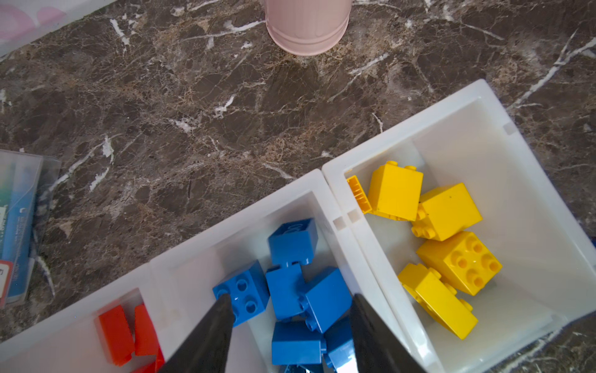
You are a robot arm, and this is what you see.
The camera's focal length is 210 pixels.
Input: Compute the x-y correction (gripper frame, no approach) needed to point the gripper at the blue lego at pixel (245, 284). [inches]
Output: You'd move 1.3 inches to the left and 1.9 inches down.
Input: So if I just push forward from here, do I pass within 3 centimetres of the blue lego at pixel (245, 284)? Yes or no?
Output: No.
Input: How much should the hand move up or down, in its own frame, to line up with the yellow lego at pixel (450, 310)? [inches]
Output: Move the gripper 2.5 inches down.
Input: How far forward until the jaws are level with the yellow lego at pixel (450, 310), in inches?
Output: About 1.6 inches along the axis.
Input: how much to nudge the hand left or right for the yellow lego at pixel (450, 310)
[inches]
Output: Best guess: 4.9 inches to the right.
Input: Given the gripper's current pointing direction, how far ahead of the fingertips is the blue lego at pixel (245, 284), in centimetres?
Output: Something like 5.2 centimetres.
